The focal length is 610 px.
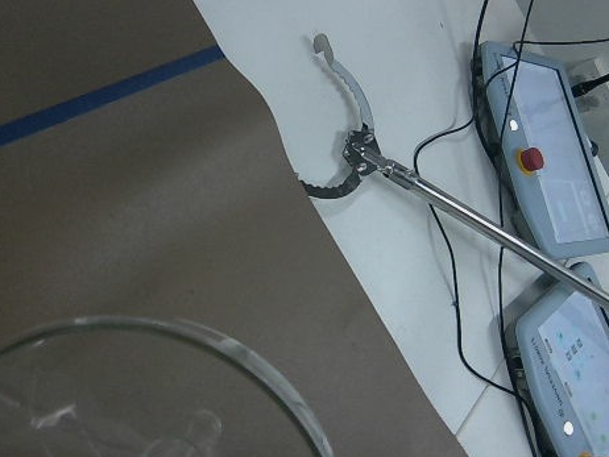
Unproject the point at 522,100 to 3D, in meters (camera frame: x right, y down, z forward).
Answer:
(0.281, -0.165, 0.786)

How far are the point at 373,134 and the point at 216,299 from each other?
0.31 metres

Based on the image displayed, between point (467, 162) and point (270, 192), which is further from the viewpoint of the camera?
point (467, 162)

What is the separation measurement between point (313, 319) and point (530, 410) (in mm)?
384

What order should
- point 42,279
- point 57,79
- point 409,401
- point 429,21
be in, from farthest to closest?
point 429,21 → point 409,401 → point 57,79 → point 42,279

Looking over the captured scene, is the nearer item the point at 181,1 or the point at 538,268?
the point at 181,1

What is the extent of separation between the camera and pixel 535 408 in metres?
0.65

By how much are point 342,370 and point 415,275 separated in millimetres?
241

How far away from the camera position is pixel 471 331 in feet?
2.14

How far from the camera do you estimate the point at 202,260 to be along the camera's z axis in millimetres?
355

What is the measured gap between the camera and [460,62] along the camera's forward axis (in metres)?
0.78

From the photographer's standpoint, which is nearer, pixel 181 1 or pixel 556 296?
pixel 181 1

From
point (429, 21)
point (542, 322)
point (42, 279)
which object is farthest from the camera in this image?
point (429, 21)

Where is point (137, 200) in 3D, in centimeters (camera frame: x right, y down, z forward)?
(-9.2, -1.5, 33.9)

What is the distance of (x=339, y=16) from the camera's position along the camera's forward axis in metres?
0.65

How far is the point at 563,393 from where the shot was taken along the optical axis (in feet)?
2.22

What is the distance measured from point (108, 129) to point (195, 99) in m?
0.06

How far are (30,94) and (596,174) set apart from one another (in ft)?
2.56

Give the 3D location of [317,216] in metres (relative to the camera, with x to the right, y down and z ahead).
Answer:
(0.008, -0.008, 0.417)

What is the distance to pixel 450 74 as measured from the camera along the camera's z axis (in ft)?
2.48

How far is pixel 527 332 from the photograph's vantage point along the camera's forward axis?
0.67 meters

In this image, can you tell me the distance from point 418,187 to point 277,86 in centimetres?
17.4

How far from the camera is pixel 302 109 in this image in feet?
1.89
